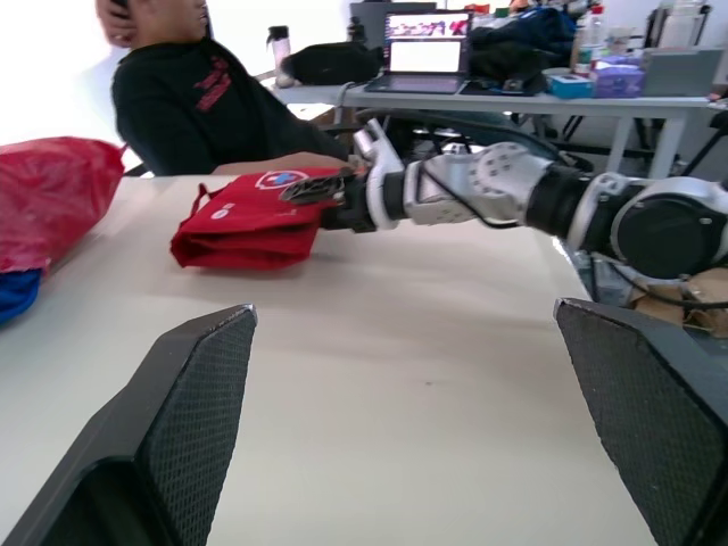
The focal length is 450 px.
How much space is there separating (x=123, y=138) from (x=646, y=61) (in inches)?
55.41

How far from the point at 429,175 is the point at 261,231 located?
6.91 inches

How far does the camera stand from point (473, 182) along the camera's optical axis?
372mm

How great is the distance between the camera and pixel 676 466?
0.07 metres

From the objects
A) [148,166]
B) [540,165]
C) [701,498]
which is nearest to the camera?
[701,498]

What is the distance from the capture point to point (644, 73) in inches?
50.70

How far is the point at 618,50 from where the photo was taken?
149.3cm

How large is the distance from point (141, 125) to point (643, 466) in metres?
0.98

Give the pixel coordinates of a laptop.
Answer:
[429,54]

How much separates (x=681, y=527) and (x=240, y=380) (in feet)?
0.26

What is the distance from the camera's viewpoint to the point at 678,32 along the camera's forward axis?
1.30 m

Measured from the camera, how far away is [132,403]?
0.06 m

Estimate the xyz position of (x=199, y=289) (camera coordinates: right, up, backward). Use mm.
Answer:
(-169, -14, -451)

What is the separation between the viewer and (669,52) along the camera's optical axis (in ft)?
4.10

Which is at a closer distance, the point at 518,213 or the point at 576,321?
the point at 576,321

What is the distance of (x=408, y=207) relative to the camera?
40.0 cm

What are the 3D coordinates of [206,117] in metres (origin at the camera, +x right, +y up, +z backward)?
(-0.374, 0.369, -1.031)

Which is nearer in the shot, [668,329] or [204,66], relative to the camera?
[668,329]
